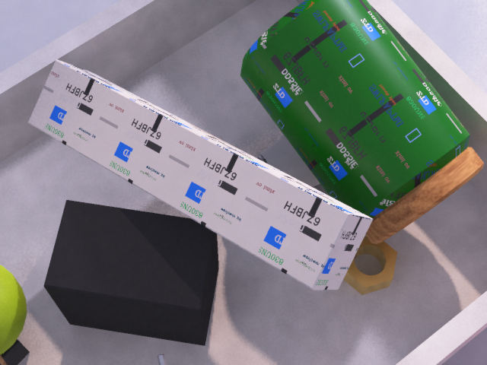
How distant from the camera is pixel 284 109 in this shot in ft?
1.631

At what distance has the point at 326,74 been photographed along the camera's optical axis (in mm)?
478

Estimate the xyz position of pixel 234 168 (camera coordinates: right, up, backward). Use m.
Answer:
(-0.005, 0.007, -0.451)

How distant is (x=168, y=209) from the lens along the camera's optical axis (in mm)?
578

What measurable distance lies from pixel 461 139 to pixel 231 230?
0.470 ft

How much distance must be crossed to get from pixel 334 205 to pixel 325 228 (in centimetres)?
1.2

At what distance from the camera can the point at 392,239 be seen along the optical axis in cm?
57.0

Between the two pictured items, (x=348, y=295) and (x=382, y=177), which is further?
(x=348, y=295)

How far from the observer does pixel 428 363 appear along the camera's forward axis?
1.525 feet

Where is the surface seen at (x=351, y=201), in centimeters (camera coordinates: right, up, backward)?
(6.2, -1.1, -49.3)

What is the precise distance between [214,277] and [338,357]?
93 millimetres

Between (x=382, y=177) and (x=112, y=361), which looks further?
(x=112, y=361)

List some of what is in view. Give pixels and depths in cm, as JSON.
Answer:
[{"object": "box", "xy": [202, 176], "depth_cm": 45.9}]

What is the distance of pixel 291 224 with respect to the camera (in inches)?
17.08

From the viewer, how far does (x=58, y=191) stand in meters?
0.582

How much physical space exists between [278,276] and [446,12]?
0.246 metres

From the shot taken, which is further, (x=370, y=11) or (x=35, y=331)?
(x=35, y=331)

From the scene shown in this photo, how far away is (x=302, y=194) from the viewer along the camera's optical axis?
0.433m
